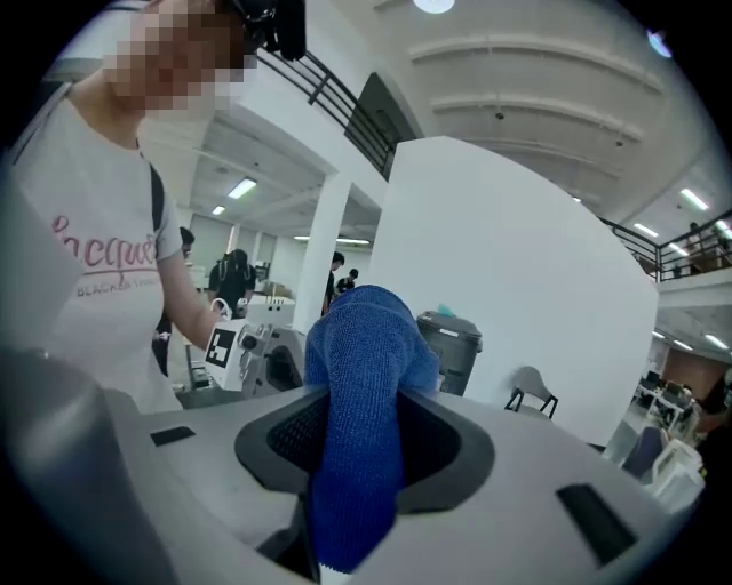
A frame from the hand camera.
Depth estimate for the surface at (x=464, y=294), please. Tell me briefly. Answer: Estimated at 1.77 m.
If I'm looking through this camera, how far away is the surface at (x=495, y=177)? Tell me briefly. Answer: About 1.53 m.
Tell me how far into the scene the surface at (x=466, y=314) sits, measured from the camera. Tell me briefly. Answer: Its depth is about 1.76 m.
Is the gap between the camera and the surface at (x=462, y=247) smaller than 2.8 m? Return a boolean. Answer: True
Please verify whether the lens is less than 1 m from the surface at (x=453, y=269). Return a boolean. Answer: False
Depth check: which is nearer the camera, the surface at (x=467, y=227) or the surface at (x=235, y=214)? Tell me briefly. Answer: That would be the surface at (x=467, y=227).
